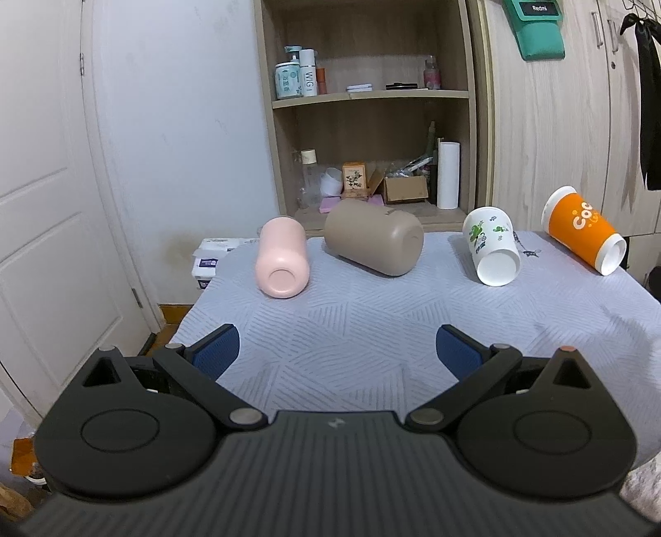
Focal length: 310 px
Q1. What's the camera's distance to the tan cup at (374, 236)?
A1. 33.5 centimetres

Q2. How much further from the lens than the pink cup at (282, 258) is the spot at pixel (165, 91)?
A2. 60.6 centimetres

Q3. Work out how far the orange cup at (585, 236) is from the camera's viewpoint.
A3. 31.8 centimetres

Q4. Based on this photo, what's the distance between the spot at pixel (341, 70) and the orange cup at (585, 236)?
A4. 81.1 centimetres

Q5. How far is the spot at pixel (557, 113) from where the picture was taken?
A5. 52.7 centimetres

